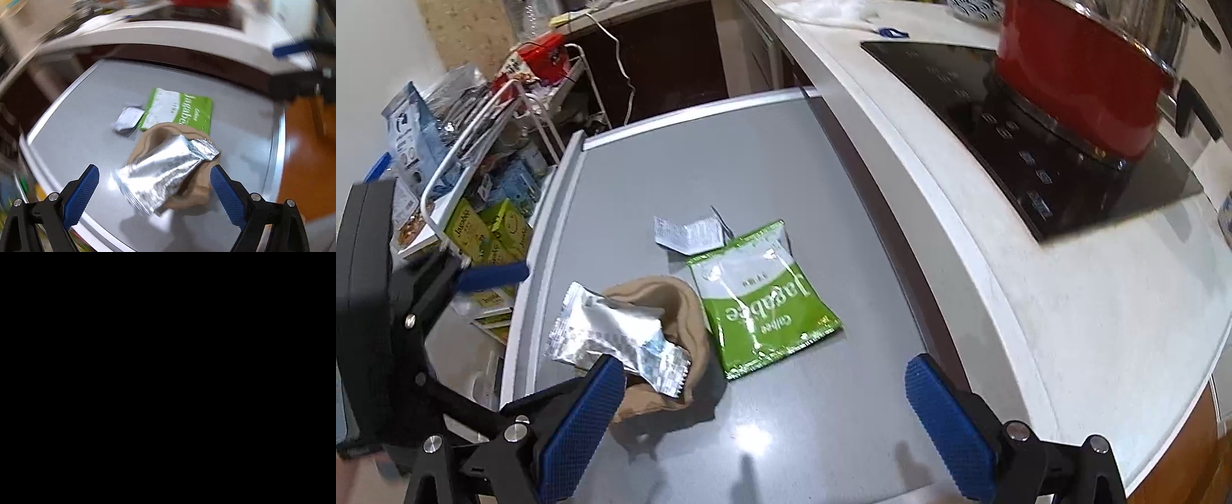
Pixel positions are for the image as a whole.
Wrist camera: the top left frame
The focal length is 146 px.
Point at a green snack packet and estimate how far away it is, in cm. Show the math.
Position in the image: (179, 112)
Edge pixels: (145, 109), (211, 116)
Apparent size = sqrt((211 - 145)^2 + (116 - 109)^2) = 66 px
True size ≈ 11.8 cm
Distance from the camera = focal length * true size / apparent size = 146 * 11.8 / 66 = 26.1 cm
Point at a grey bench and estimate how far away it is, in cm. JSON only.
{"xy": [79, 140], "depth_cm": 26.4}
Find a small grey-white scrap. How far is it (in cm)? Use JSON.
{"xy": [129, 119], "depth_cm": 26.1}
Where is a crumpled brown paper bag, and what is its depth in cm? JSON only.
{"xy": [193, 187], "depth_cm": 15.0}
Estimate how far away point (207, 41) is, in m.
0.207
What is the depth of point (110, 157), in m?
0.232
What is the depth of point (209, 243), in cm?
13.5
